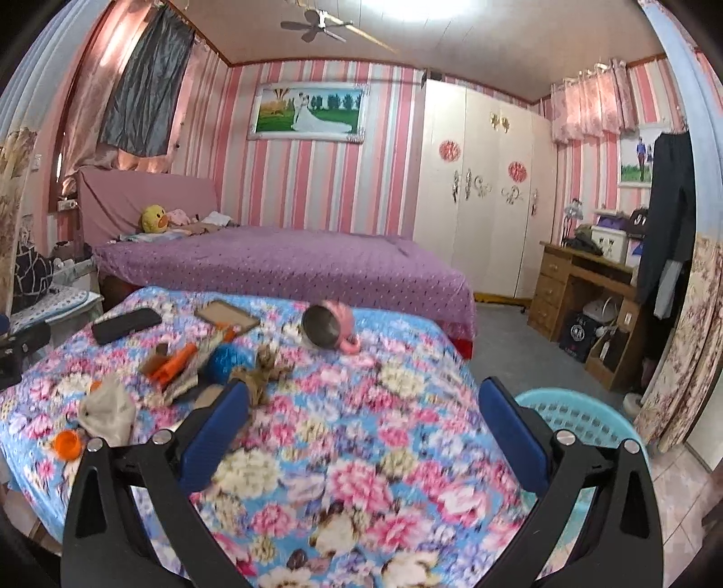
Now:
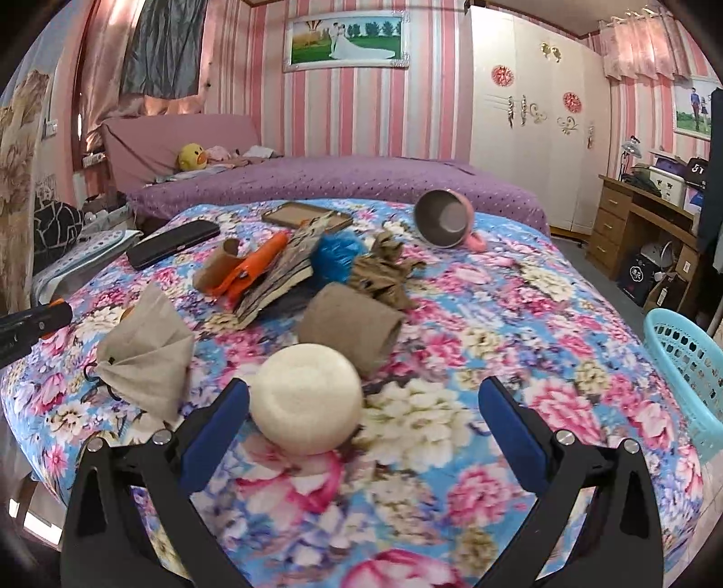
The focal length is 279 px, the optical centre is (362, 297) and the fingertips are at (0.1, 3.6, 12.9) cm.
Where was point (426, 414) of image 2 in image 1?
[254, 469]
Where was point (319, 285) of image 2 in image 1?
[208, 384]
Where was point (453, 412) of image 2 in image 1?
[271, 471]
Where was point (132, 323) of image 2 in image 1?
[100, 394]
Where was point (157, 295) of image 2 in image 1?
[114, 378]
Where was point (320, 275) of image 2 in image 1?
[212, 376]
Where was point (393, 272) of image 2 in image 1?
[251, 381]
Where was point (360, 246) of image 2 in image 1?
[238, 358]
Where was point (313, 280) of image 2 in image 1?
[207, 380]
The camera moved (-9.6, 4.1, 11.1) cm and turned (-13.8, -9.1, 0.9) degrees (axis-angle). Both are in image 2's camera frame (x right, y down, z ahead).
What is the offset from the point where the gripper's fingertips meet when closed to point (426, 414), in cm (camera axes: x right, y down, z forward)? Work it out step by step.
Match in image 1: (254, 469)
Lens distortion: too large to triangulate
Depth by eye: about 14.1 cm
Right of the camera: about 3.5 cm
Down from the camera: about 6.5 cm
From the fingertips = (right, down, depth) - fingertips = (3.5, 6.5, 14.1) - (0.1, 3.6, 12.9) = (3.4, 2.9, 1.2) cm
Is that point where the fingertips would close? no
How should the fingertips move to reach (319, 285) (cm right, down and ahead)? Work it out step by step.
Match in image 1: (208, 384)
Lens distortion: too large to triangulate
Depth by eye: about 24.2 cm
Right of the camera = (x - centre x) * depth / focal length = (319 - 362) * 24.2 / 279 = -3.7 cm
Down from the camera = (y - centre y) * depth / focal length = (285 - 297) * 24.2 / 279 = -1.0 cm
From the fingertips = (right, down, depth) - fingertips = (-3.7, -1.0, 24.2) - (0.1, 3.6, 12.9) = (-3.8, -4.6, 11.3) cm
Is that point where the fingertips would close? no
